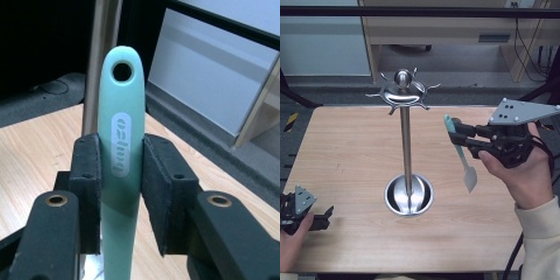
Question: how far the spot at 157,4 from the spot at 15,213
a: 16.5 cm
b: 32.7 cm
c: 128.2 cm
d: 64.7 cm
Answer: c

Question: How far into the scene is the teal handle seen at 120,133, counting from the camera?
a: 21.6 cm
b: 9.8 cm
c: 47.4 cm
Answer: b

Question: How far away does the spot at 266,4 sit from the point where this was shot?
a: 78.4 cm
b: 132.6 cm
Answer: b

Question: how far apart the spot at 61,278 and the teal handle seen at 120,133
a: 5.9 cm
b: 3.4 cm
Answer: a

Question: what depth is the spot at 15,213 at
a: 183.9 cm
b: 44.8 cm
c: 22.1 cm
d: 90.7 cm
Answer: b

